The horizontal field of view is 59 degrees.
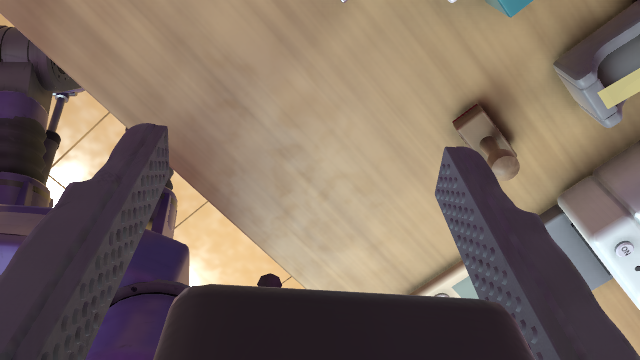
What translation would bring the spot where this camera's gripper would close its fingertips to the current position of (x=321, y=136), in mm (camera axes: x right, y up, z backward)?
(6, 36, -365)

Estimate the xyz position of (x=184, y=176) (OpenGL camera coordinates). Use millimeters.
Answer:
(-133, 3, -549)

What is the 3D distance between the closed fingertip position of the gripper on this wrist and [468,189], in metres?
0.050

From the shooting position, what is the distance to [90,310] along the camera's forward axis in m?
0.102

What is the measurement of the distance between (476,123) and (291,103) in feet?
0.556

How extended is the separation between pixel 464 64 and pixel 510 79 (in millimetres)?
46

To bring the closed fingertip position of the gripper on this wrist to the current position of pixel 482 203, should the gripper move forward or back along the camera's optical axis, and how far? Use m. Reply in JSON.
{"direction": "back", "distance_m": 0.032}

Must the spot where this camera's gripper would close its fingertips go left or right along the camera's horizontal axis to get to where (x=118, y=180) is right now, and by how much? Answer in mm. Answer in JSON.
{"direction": "left", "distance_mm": 42}

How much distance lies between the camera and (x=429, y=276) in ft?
2.016

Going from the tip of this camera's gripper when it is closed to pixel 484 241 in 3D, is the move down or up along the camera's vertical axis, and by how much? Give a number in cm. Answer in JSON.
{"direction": "down", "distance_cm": 2.0}

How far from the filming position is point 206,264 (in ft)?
4.963

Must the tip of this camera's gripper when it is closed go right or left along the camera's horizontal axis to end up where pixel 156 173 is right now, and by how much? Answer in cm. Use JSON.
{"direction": "left", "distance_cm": 4.0}

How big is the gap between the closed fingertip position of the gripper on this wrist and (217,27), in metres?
0.350

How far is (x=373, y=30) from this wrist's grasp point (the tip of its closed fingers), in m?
0.347

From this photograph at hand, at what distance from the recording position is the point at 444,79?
510mm

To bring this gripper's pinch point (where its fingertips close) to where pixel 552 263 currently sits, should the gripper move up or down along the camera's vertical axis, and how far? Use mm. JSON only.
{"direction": "down", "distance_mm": 23}

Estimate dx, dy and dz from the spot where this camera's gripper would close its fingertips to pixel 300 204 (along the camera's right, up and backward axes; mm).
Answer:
(-16, -31, -399)

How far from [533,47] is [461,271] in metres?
0.238

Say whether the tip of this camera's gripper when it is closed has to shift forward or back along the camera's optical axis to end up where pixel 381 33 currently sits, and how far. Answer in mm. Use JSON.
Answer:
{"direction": "forward", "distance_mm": 321}

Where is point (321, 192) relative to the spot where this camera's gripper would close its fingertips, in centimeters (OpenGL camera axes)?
(0.6, -1.8, -39.3)
